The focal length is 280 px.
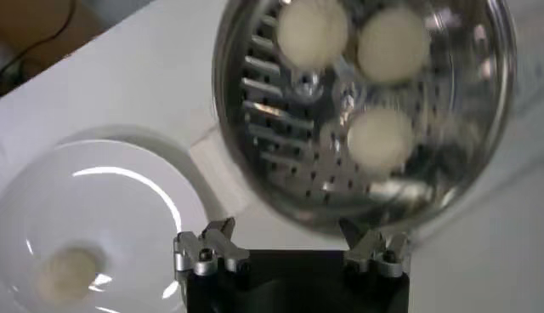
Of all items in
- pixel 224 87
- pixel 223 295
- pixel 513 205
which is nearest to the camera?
pixel 223 295

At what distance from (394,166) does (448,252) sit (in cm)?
36.5

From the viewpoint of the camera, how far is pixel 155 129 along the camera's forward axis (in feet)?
1.456

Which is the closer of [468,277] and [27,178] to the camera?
[27,178]

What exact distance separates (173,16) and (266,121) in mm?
251

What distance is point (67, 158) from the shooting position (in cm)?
41.4

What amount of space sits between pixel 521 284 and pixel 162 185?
29.00 inches

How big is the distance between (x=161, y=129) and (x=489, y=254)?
0.668 m

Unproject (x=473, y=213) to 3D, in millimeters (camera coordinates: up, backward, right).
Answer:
(-110, -542, 389)

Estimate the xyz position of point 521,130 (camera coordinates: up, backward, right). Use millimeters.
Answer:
(53, -537, 480)

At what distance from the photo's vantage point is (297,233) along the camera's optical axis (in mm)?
499

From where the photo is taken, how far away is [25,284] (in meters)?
0.442

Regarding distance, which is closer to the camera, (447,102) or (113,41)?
(447,102)

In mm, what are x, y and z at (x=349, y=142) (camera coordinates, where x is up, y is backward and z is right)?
(18, -323, 87)

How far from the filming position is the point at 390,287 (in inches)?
5.48

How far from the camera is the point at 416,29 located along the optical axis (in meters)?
0.284

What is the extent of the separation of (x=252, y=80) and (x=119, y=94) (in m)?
0.247

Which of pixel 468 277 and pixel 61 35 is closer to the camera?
pixel 468 277

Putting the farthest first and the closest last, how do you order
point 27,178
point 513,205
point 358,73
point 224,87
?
point 513,205, point 27,178, point 358,73, point 224,87

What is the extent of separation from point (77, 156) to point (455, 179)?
50.4 centimetres

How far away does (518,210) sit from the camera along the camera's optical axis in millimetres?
550

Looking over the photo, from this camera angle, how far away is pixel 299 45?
0.926 feet

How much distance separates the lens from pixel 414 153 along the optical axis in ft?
1.131
